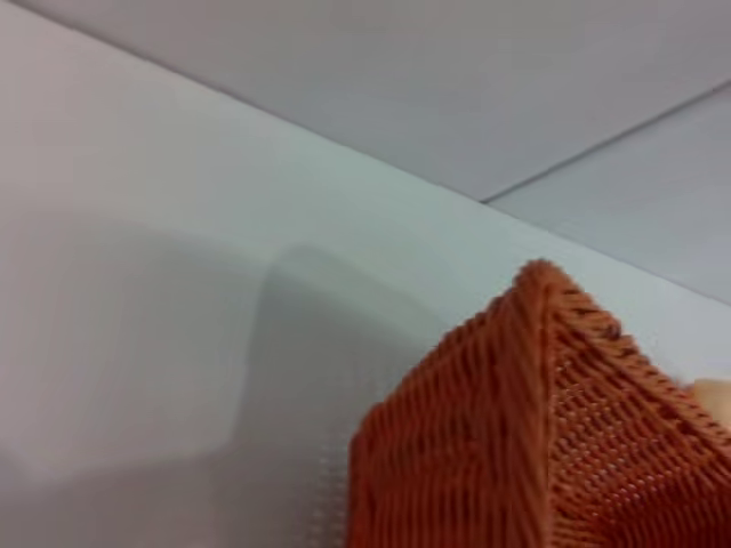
The spot at <50, 248> — depth?
About 9.5 inches from the camera.
How far from the spot at <244, 500> is the spot at <193, 343>?
Straight line: 2.4 inches.
Say which is more distant from the camera: the spot at <193, 343> or the spot at <299, 192>.
My answer is the spot at <299, 192>.
distance camera the spot at <244, 500>
10.2 inches, roughly.
